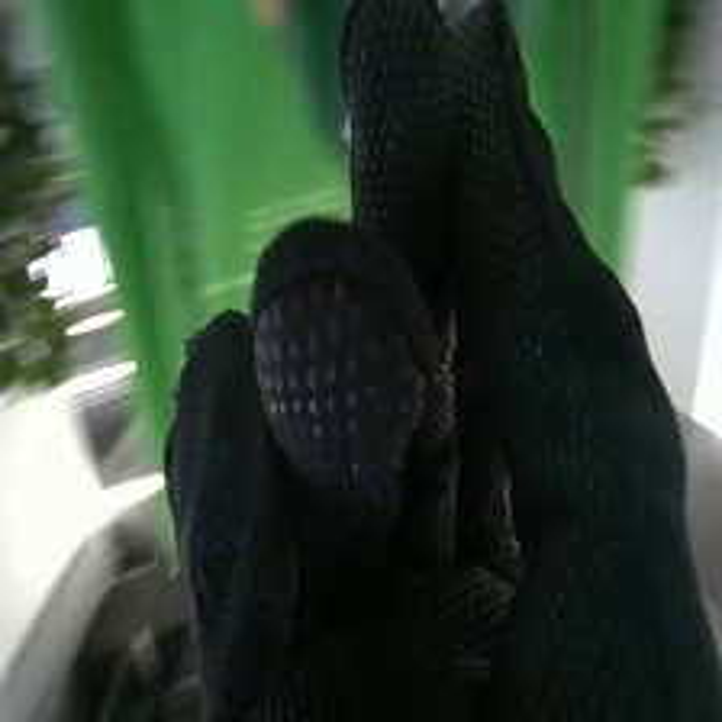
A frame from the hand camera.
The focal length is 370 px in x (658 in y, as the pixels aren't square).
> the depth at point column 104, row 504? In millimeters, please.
2904mm.
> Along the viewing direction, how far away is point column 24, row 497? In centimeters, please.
229.2cm.
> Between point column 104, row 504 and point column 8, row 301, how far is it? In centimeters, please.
129.5cm.
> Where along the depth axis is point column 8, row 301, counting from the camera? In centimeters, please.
193.0cm.
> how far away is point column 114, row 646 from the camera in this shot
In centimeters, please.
258.0cm.
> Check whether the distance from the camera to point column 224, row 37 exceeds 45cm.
Yes.
